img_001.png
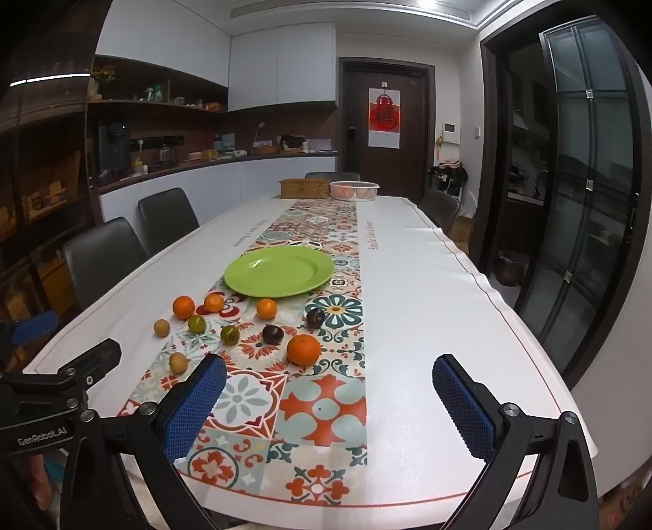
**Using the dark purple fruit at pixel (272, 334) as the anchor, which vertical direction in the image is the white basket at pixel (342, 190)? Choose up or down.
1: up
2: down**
1

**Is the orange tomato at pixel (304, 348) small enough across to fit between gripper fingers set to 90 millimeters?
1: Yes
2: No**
1

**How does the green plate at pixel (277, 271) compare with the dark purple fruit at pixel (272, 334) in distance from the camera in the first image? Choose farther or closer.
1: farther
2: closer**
1

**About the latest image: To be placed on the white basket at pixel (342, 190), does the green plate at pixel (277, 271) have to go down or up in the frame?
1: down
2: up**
2

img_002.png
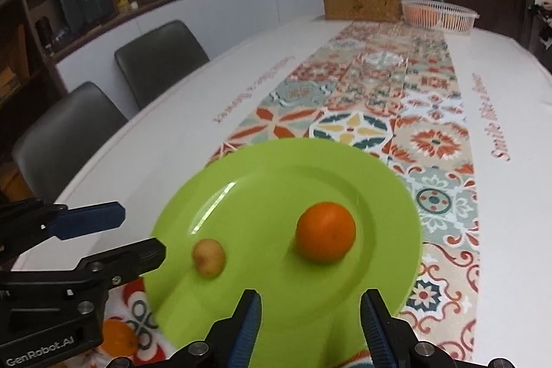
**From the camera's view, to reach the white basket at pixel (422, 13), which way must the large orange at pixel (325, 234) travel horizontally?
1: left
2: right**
2

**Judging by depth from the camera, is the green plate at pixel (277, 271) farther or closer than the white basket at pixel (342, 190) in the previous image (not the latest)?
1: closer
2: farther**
1

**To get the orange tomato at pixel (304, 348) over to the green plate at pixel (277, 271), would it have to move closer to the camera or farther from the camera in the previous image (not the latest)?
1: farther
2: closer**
1

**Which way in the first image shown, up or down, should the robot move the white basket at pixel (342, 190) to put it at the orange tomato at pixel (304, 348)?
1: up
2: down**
2

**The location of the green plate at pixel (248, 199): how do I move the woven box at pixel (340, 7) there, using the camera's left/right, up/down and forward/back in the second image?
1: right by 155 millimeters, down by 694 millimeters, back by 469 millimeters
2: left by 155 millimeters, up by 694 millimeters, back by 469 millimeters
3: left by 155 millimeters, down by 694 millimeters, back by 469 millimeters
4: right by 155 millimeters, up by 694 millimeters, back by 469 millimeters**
3

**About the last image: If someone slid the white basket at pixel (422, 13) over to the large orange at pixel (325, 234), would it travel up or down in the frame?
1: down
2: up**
1

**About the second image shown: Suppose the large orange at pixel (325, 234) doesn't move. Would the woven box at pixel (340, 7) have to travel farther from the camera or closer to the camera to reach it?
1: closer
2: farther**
1

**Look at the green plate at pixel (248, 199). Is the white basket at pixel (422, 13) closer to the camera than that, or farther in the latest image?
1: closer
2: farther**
2

